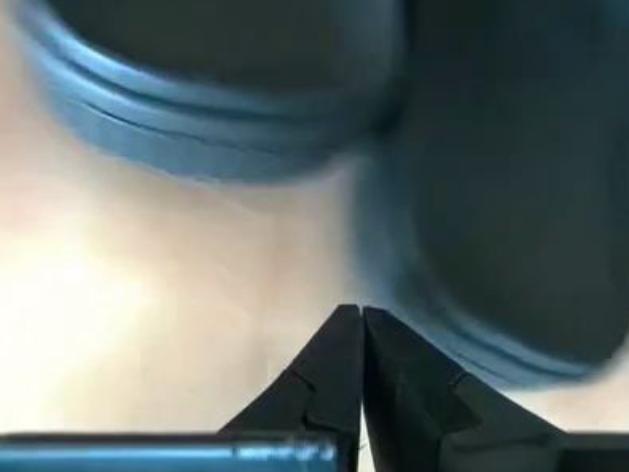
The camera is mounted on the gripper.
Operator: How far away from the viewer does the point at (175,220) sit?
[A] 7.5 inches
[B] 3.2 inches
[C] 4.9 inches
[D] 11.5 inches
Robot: C
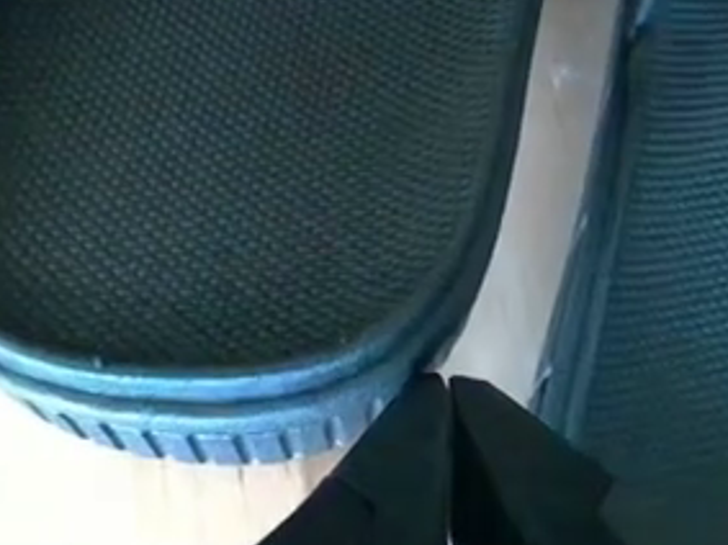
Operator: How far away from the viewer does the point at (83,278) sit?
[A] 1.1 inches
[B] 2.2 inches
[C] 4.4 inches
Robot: C
